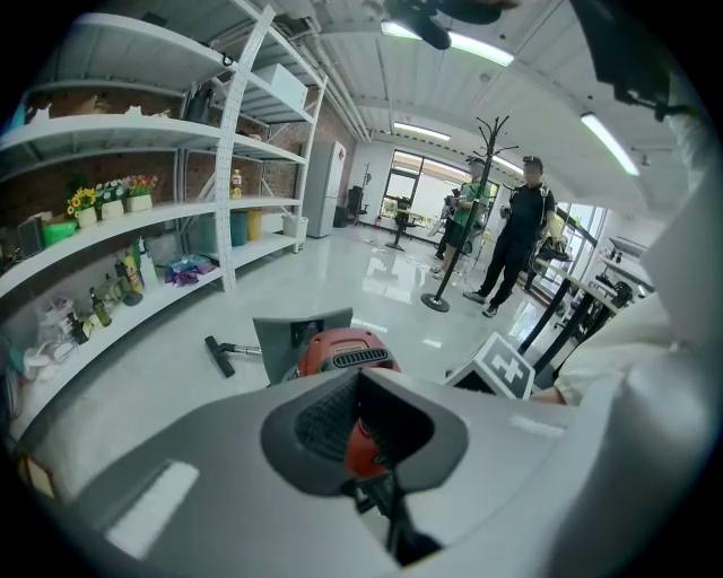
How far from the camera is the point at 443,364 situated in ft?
2.790

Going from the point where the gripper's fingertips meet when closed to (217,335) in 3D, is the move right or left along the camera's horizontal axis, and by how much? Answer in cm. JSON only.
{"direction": "left", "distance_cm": 70.4}

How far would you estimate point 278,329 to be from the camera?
36.4cm

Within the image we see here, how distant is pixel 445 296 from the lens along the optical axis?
1.678 metres

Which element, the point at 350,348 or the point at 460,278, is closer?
the point at 350,348

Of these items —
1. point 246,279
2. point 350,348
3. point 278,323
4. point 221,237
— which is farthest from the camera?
point 246,279

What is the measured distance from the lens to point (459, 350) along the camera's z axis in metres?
0.972

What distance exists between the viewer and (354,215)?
179.28 inches

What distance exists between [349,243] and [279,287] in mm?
1712

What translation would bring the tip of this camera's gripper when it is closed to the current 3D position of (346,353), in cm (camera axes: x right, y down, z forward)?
(-3.2, 5.2, 15.8)

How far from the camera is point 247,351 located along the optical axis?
0.627 meters

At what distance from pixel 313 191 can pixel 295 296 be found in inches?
69.89

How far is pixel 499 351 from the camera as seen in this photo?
0.127m

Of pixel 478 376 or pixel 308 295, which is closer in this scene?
pixel 478 376

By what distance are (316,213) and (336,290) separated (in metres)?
1.554

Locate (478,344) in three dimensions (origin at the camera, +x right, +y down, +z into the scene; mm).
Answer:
(845, 400, 1057)

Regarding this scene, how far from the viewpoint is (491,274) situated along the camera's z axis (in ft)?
5.351

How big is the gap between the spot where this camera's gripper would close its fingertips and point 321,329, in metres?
0.317

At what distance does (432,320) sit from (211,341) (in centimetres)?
135.1

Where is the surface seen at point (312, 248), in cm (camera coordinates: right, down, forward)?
(-60.5, -50.7, 204.5)

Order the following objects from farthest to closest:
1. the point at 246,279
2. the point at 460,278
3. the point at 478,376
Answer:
the point at 460,278 → the point at 246,279 → the point at 478,376

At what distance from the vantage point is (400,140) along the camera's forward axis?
3.670 meters

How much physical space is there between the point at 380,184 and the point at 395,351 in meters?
4.859

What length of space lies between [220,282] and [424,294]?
168.5cm

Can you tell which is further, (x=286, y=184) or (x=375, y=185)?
(x=375, y=185)

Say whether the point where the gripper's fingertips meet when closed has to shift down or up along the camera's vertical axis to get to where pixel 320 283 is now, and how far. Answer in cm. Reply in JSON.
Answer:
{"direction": "up", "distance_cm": 9.8}

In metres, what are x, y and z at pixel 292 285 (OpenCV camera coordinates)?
(-0.515, -0.034, 1.222)
